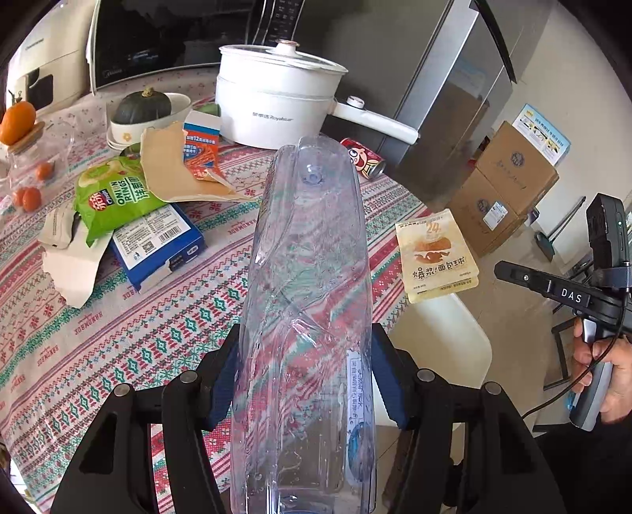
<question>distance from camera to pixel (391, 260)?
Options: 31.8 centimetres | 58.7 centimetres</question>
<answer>31.8 centimetres</answer>
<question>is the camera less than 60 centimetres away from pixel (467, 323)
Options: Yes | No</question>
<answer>Yes</answer>
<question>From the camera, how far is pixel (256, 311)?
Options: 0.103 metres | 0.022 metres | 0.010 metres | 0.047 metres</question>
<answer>0.103 metres</answer>
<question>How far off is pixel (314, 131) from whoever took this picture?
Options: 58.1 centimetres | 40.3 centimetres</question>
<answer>40.3 centimetres</answer>
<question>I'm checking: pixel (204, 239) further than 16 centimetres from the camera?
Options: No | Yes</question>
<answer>Yes</answer>
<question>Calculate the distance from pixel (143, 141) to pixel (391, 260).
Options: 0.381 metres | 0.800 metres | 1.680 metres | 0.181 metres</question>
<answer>0.381 metres</answer>
